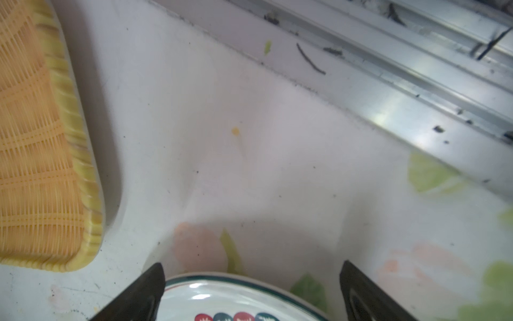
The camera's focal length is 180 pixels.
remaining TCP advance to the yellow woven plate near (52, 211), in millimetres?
Ignoring sideways offset, the yellow woven plate near (52, 211) is ahead of the fingertips along the gripper's pointing direction by 54 millimetres.
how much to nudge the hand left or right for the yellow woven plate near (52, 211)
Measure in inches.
The horizontal offset in the image from the tool tip to the yellow woven plate near (52, 211) is 6.2 inches left.
